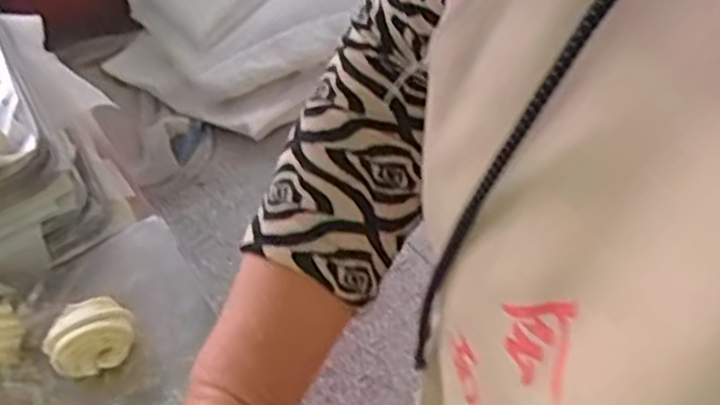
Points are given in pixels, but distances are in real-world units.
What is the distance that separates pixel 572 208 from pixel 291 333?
0.208 meters

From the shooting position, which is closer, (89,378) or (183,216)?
(89,378)

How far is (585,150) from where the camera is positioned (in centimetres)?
22.5

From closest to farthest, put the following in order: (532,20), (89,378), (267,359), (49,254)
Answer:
(532,20) → (267,359) → (89,378) → (49,254)

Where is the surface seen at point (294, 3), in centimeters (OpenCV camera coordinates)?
(-15.7, -47.9, 190.4)

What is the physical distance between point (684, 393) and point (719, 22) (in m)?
0.090

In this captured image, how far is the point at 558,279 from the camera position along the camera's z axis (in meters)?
0.232

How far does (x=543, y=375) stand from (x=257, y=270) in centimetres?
20.6

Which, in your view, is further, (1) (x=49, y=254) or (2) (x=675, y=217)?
(1) (x=49, y=254)

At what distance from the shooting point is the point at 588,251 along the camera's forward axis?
0.220m

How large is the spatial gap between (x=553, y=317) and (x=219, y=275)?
153.4 centimetres

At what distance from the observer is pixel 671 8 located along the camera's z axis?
202 mm

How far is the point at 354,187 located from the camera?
41.1 centimetres

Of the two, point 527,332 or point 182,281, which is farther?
point 182,281

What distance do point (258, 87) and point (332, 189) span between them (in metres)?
1.501

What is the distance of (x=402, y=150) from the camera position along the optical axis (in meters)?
0.416

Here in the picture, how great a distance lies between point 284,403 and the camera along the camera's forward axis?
1.287 ft

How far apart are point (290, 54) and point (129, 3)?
511 mm

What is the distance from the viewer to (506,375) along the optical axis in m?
0.261

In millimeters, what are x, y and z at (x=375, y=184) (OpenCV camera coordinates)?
(8, -9, 414)

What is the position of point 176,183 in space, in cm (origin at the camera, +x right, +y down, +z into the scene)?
(-42.4, -4.4, 186.1)

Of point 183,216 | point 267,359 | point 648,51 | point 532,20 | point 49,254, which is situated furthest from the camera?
point 183,216

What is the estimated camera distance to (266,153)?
1.912m
